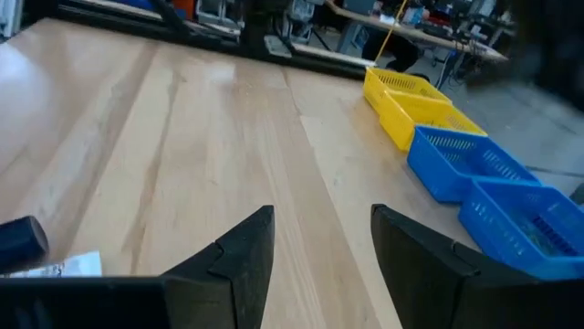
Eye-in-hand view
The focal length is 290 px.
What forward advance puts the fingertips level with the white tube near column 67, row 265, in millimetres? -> 63 millimetres
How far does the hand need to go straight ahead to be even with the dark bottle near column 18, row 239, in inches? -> 2.4 inches
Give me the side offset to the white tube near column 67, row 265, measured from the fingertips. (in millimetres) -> left 163 millimetres
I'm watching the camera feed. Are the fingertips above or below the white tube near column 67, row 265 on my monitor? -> above
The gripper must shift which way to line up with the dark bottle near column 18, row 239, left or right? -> left
